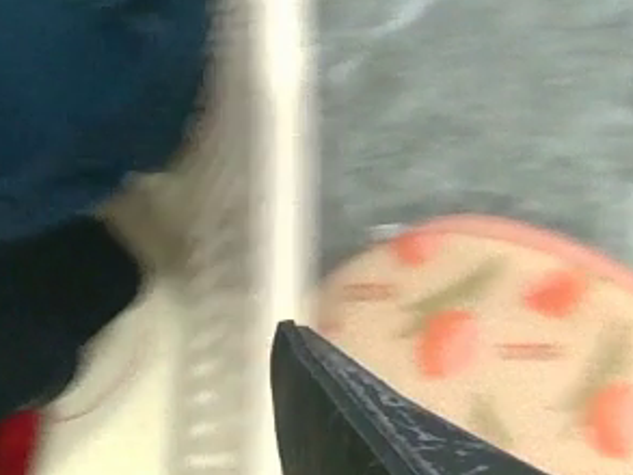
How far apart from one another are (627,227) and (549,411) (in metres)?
0.100

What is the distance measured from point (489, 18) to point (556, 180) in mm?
80

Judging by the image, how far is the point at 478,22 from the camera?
445 millimetres

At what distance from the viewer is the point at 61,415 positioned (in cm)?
34.5

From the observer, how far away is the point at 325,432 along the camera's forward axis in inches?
4.91

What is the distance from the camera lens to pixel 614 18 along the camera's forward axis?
0.462 m

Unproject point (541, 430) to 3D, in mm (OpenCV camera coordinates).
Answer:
(82, 73, 377)

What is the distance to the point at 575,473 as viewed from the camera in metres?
0.377

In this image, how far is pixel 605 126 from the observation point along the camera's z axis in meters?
0.446

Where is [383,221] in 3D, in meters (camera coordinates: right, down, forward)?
(0.026, -0.007, 0.408)

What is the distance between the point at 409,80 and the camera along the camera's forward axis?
1.407ft

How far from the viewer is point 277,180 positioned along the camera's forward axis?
0.230m

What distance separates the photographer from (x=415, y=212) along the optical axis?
0.412 meters

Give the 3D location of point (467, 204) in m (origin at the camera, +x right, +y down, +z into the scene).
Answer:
(0.061, -0.014, 0.420)

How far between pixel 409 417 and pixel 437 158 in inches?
12.67

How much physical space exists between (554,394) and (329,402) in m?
0.272

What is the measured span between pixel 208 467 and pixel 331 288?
0.362 feet
